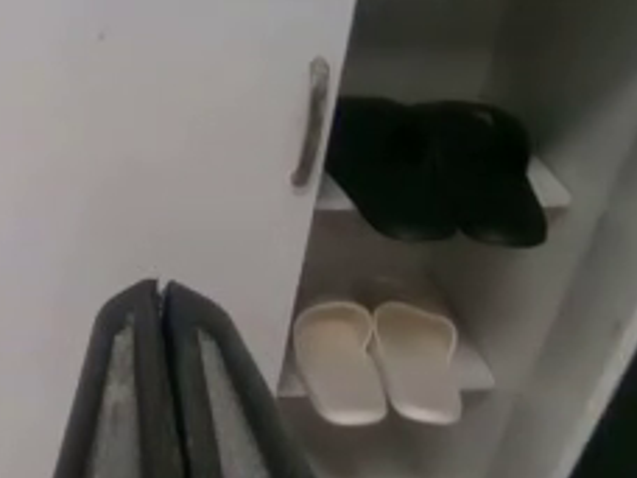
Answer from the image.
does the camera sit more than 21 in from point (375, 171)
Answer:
Yes
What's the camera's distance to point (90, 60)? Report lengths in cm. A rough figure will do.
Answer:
51
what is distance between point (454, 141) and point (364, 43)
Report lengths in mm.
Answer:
138
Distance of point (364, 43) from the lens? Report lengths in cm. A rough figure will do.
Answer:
84
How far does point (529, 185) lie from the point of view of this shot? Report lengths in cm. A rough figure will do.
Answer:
73
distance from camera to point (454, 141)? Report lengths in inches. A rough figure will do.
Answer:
30
